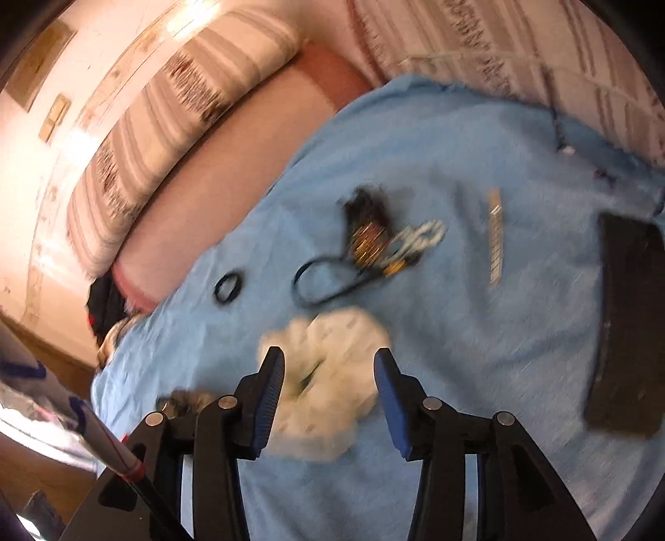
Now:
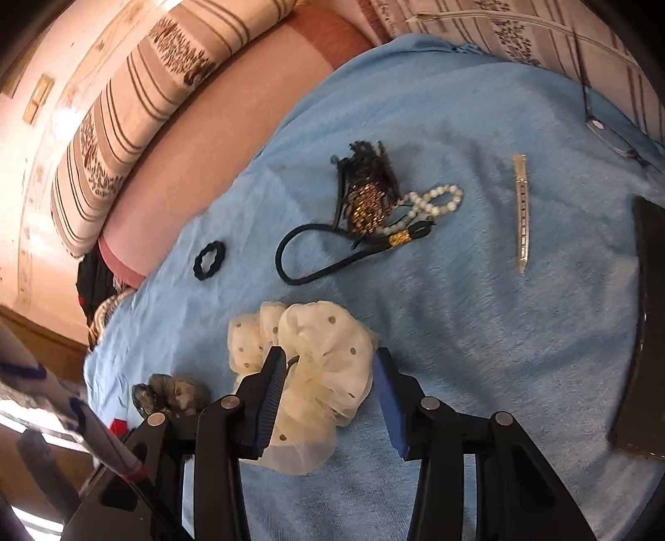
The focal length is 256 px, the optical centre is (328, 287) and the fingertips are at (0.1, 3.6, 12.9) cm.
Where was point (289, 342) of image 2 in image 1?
[309, 350]
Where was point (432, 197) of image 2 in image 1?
[421, 231]
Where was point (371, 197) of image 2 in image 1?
[371, 235]
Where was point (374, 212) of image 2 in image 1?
[374, 247]
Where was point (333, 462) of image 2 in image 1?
[344, 457]
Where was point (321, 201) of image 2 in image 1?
[331, 236]
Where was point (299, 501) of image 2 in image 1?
[314, 494]
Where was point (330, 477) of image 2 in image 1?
[341, 471]
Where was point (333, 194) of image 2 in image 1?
[341, 230]
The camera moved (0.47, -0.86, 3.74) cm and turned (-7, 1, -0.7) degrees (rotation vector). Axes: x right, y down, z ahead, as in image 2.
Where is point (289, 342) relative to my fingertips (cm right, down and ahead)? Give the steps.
In image 1: (309, 350)
Lens distortion: small
With the camera's turn undone = (309, 350) rotated by (7, -1, 0.7) degrees = (304, 317)
Shift in y = 317 - 342 = -25 px
Pixels from centre = 317 - 287 = 30 px
Depth = (focal length * move down - pixels from centre * move ahead) / shift = (256 * (-0.86) - 30 * 3.74) / (-25) = (-220.16 - 112.2) / (-25) = -332.36 / (-25) = 13.3 cm
Right of the camera = (x - centre x) * depth / focal length = (289 - 328) * 13.3 / 256 = -2.0 cm
Down from the camera = (y - centre y) * depth / focal length = (342 - 287) * 13.3 / 256 = 2.9 cm
Offset = (right, down, depth) - fingertips = (-2.0, 2.9, 13.3) - (0.1, 3.6, 12.9) = (-2.1, -0.7, 0.4) cm
If I closed now, would that point be between the fingertips? maybe
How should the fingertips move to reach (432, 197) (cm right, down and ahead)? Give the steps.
In image 1: (421, 231)
Lens distortion: too large to triangulate
Estimated depth: about 15.8 cm
Right of the camera: about 7.1 cm
Down from the camera: about -6.2 cm
Offset = (right, down, depth) - fingertips = (7.1, -6.2, 15.8) - (0.1, 3.6, 12.9) = (7.0, -9.8, 2.9) cm
If I closed now, would that point be between the fingertips? no
